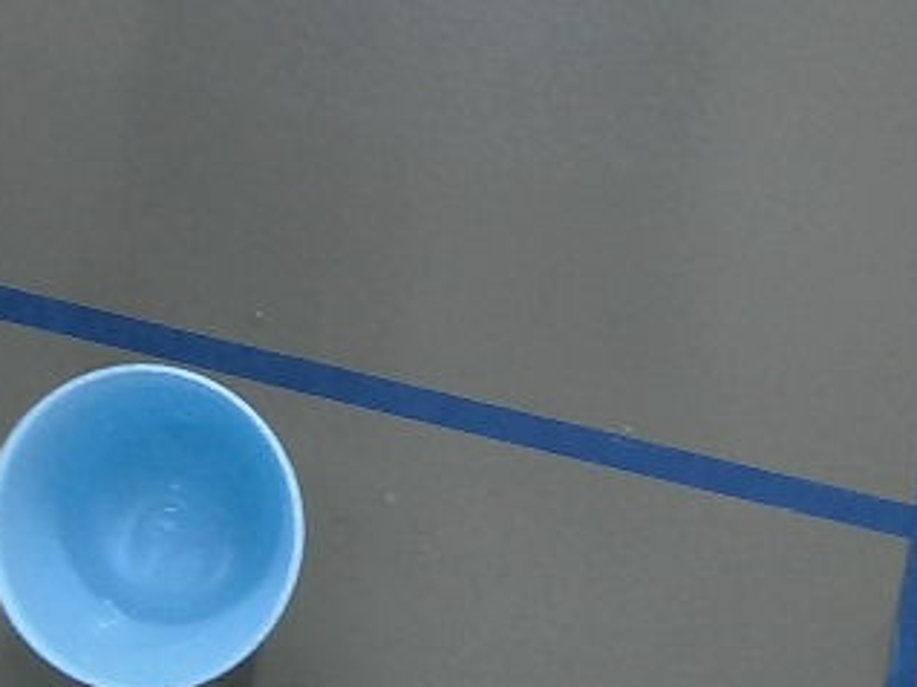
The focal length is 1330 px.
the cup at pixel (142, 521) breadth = 9 cm
